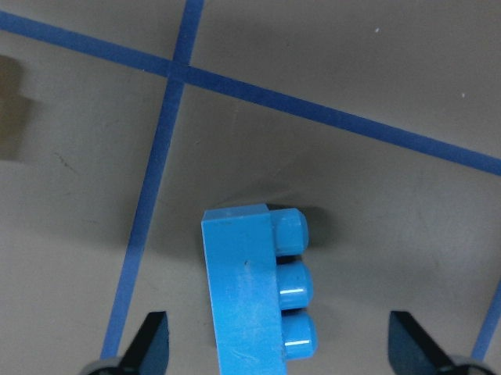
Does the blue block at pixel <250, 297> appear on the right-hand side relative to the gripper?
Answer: No
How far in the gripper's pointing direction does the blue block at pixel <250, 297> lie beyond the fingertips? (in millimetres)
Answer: 36
